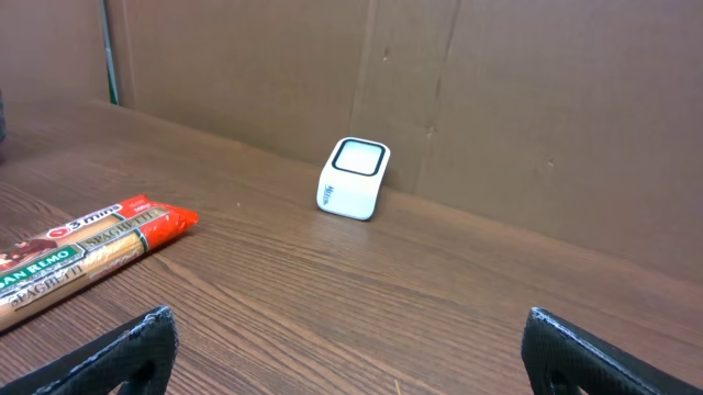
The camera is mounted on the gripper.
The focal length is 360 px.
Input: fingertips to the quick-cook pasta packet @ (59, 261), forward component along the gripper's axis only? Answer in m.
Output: 0.192 metres
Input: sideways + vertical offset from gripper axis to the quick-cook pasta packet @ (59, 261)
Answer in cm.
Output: Left 26.3 centimetres and down 11.6 centimetres
